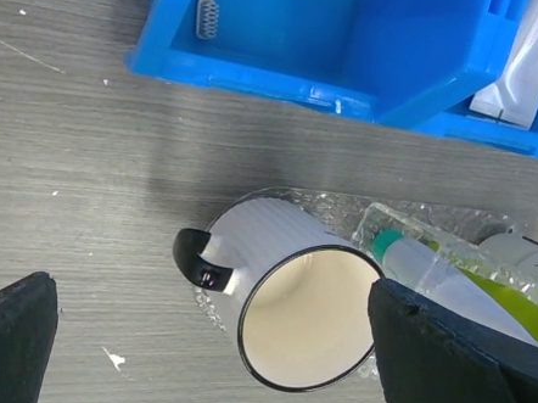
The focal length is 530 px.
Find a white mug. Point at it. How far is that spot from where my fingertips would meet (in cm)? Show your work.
Where the fingertips would meet: at (211, 287), depth ≈ 14.9 cm
White mug: at (308, 302), depth ≈ 35.0 cm
Forward = object depth − fingertip depth = 35.0 − 14.9 = 20.1 cm
Right of the fingertips ≈ 6.2 cm
Down from the fingertips ≈ 3.4 cm
Distance = √(forward² + right² + down²) = √(20.1² + 6.2² + 3.4²) = 21.3 cm
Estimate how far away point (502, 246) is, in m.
0.404
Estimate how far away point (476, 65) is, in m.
0.237
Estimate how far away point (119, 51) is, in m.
0.300
